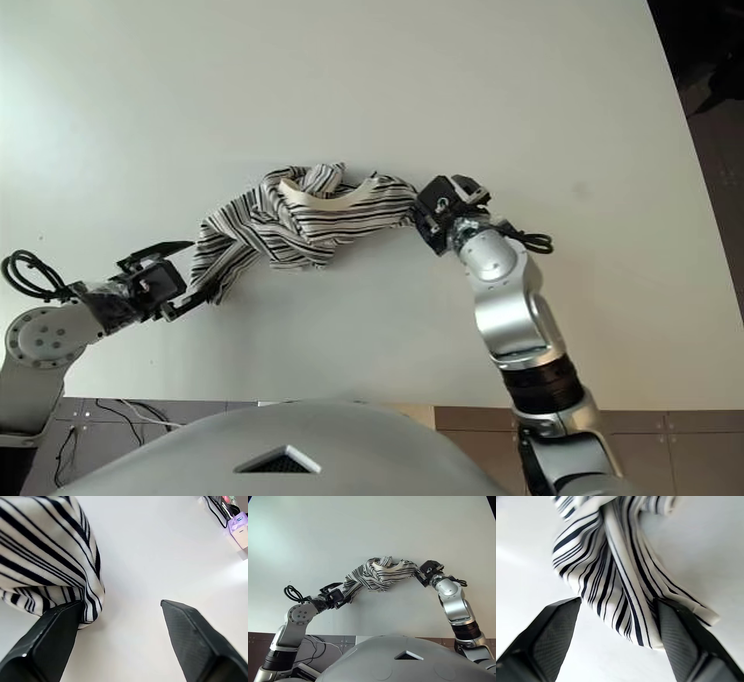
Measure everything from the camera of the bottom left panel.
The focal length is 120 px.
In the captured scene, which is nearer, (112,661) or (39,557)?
(39,557)

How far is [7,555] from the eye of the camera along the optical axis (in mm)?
61

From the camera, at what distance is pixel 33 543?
2.52 inches

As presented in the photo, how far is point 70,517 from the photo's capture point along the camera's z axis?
6.4 centimetres

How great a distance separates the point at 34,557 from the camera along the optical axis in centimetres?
6.8

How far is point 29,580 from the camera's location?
0.231 ft

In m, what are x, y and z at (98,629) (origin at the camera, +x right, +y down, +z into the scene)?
(-0.021, 0.029, 0.099)

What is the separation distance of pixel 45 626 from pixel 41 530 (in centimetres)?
5.0

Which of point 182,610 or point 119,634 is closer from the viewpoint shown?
point 182,610

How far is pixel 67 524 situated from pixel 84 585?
3.9 cm

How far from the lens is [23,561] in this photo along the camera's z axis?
0.215 ft

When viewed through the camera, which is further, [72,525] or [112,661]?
[112,661]

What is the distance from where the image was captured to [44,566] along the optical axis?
0.237ft

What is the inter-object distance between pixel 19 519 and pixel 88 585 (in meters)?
0.047

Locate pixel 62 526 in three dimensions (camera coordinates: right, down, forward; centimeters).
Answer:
(-3.3, -3.8, 6.5)

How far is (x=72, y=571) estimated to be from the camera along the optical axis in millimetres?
78

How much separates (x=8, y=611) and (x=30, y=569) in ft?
0.106

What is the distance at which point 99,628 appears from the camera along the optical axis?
0.100 m

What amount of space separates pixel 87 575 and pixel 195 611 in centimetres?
6.8

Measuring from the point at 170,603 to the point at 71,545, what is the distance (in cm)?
7.4

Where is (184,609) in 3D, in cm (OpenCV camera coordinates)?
(3.5, 0.8, 6.7)
